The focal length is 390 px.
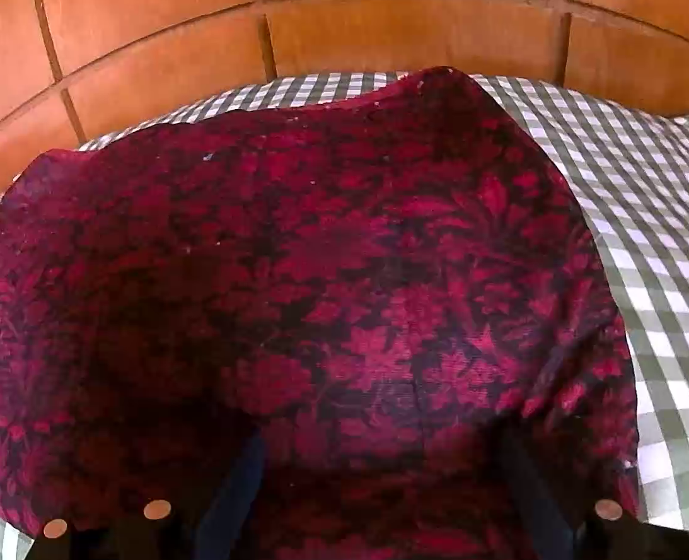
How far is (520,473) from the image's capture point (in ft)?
0.267

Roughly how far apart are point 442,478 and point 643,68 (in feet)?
2.049

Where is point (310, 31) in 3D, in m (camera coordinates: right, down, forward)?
(-0.054, -0.334, 0.444)

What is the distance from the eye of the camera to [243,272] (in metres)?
0.136

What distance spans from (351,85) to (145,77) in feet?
1.088

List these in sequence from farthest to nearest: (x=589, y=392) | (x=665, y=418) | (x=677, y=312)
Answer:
(x=677, y=312) > (x=665, y=418) > (x=589, y=392)

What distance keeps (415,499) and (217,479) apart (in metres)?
0.052

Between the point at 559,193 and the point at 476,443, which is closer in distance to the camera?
the point at 476,443

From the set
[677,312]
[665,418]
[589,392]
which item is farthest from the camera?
[677,312]

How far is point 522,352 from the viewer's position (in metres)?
0.107

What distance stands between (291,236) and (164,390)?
2.79 inches

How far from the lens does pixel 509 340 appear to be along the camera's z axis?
110 mm

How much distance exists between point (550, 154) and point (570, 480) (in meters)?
0.292

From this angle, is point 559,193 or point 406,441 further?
point 559,193

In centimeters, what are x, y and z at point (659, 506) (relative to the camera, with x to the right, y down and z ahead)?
(12.0, 8.3, 9.3)

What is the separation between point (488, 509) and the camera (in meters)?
0.085

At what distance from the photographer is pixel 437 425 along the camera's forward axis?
103mm

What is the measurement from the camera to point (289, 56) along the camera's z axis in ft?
1.535

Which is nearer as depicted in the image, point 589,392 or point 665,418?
point 589,392

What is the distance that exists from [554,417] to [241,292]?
107mm

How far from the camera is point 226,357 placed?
11.9 cm

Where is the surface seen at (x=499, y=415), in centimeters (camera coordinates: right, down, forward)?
(4.5, 3.9, 10.2)

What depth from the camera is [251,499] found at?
88mm
